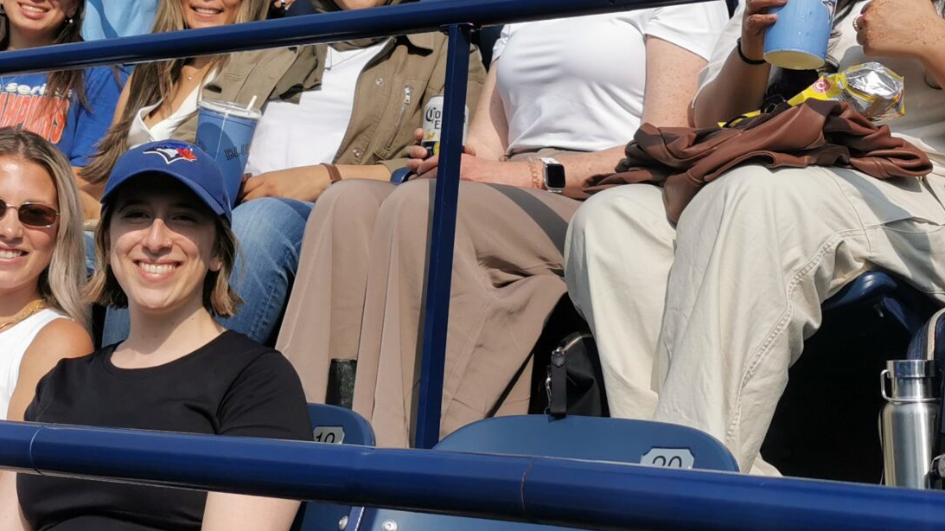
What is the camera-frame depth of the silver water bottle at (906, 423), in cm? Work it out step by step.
Edge pixels: (912, 357), (906, 488)
Physical span across the view ~ 17.6 cm
Apparent span = sqrt((912 - 906)**2 + (488 - 357)**2) = 131 px
Focal length ~ 1660 px
Distance from the camera = focal length * physical span / apparent span = 1660 * 17.6 / 131 = 223.0 cm
